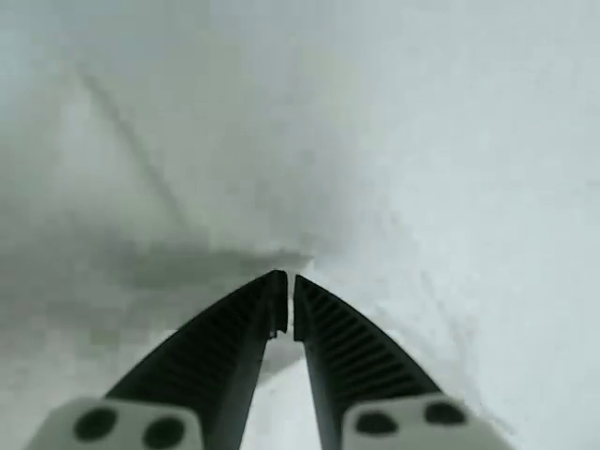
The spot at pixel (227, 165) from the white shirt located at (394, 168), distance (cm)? 5.7 cm
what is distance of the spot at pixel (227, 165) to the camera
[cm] 14.0 cm
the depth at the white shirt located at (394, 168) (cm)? 14.7 cm
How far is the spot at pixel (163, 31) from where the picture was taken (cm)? 13.0 cm
